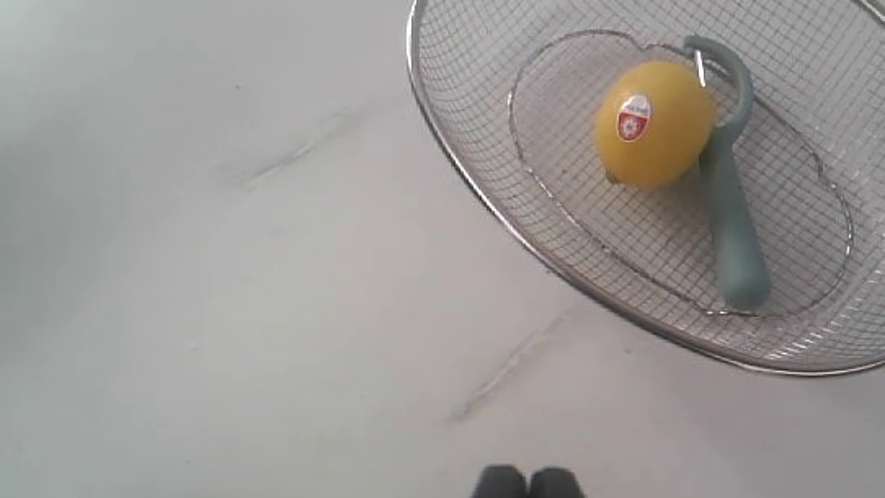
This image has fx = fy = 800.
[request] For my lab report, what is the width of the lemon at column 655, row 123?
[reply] 56 millimetres
